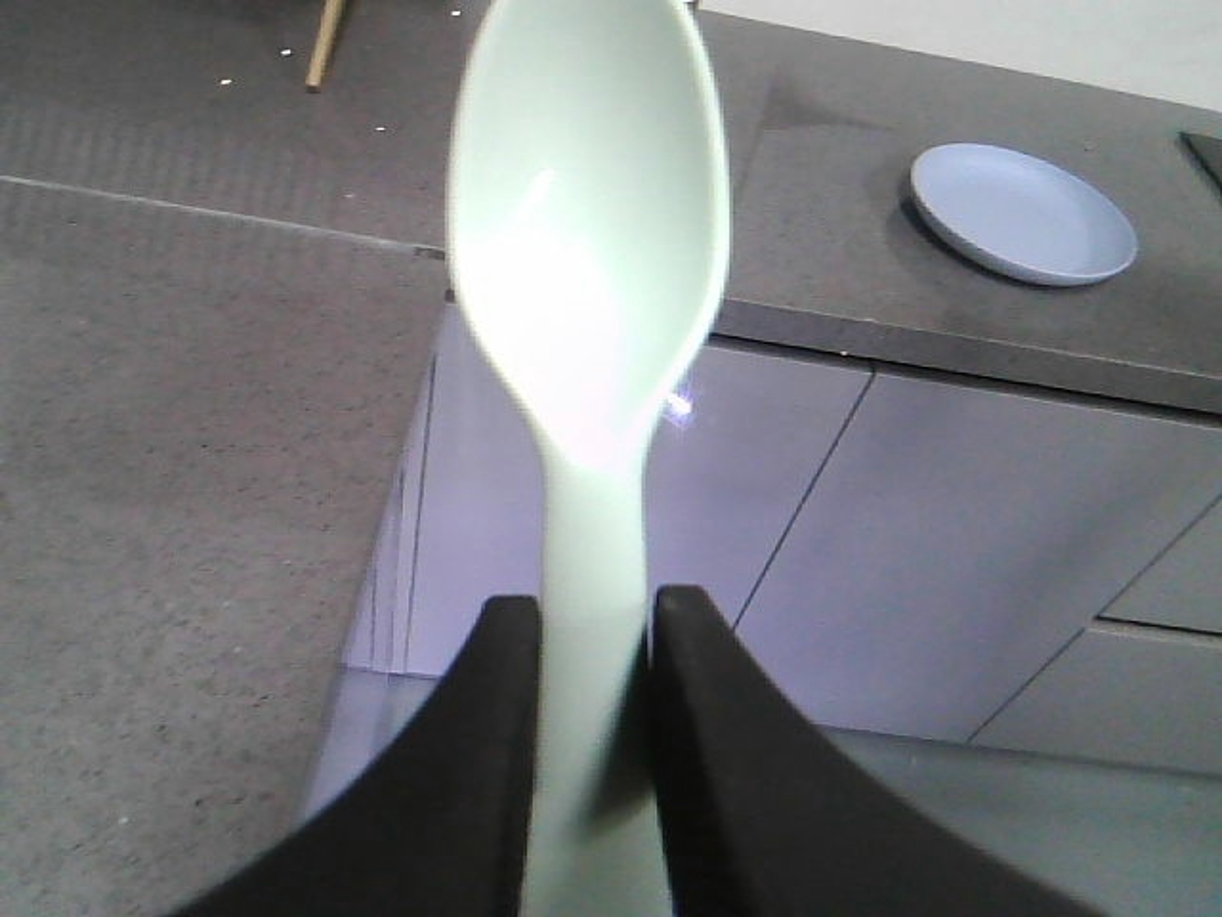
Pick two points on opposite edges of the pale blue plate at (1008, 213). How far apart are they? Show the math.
Physical size ≈ 22.7 cm
Edges: (910, 180), (1136, 256)
Apparent size = √((1136 − 910)² + (256 − 180)²) = 238 px
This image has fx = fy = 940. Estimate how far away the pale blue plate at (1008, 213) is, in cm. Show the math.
Depth = focal length × physical size ÷ apparent size = 940 × 22.7 ÷ 238 = 89.7 cm
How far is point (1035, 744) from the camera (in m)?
1.37
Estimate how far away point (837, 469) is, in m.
0.95
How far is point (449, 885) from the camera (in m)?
0.06
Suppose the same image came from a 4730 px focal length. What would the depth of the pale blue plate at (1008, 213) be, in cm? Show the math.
Depth = focal length × physical size ÷ apparent size = 4730 × 22.7 ÷ 238 = 451.1 cm
